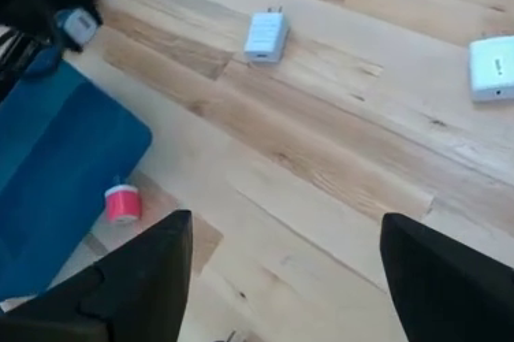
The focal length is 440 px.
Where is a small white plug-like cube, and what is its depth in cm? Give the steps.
Pixel: (499, 77)
Opposite edges: (496, 38), (500, 99)
Apparent size = √((500 - 496)² + (99 - 38)²) = 61 px
Real size ≈ 5.0 cm
Distance = focal length × real size / apparent size = 440 × 5.0 / 61 = 36.1 cm
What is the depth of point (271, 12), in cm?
47.4
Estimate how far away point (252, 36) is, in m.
0.47
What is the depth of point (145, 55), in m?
0.57
